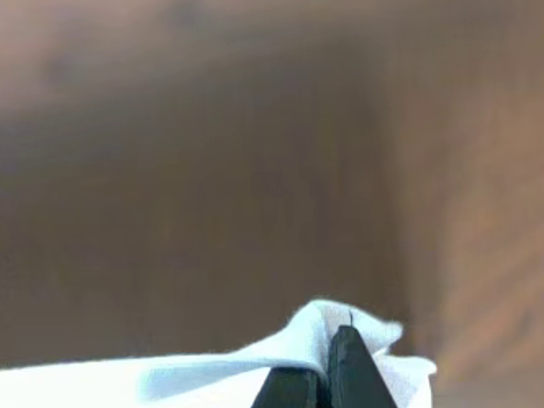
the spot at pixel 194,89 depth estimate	360 mm.
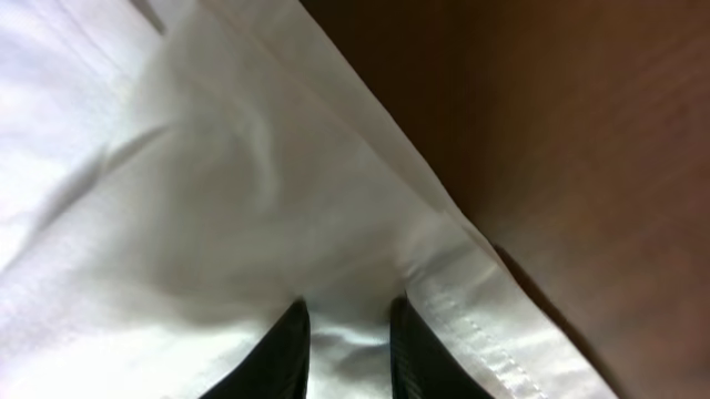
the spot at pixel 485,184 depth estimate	84 mm.
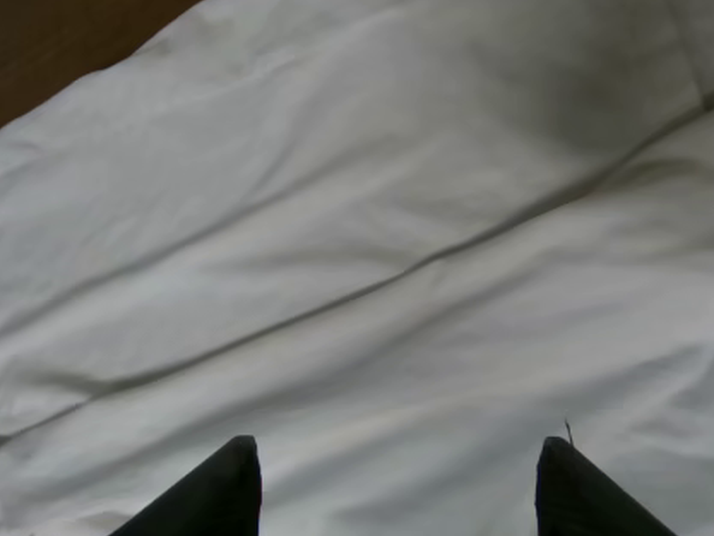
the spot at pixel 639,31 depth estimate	205 mm.
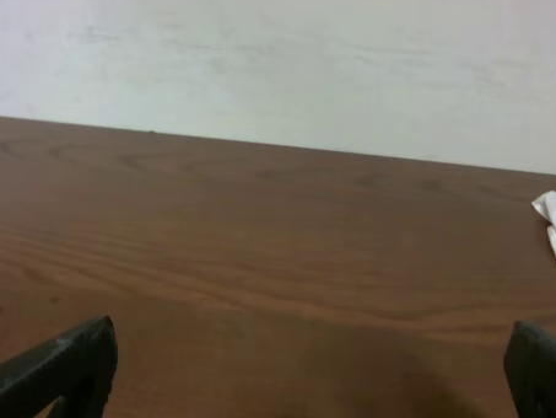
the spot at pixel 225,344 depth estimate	298 mm.
